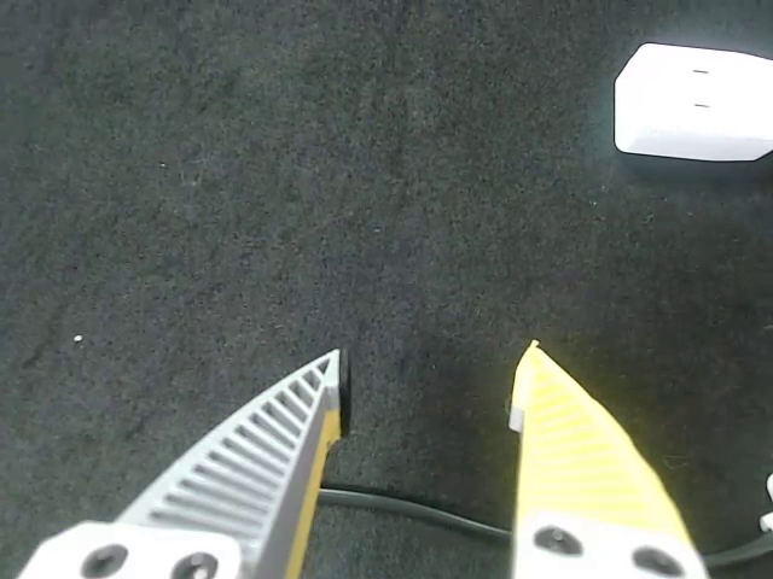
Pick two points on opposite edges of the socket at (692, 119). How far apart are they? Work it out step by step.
Real span ≈ 3.4 cm
Edges: (689, 160), (699, 48)
Apparent span = sqrt((699 - 689)^2 + (160 - 48)^2) = 112 px
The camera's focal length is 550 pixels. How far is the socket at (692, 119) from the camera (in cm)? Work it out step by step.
Distance = focal length * real span / apparent span = 550 * 3.4 / 112 = 16.7 cm
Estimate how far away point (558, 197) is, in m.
0.182
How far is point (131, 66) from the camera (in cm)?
19.4
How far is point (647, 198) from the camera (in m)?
0.181
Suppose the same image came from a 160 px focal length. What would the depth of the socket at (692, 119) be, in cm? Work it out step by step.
Distance = focal length * real span / apparent span = 160 * 3.4 / 112 = 4.9 cm
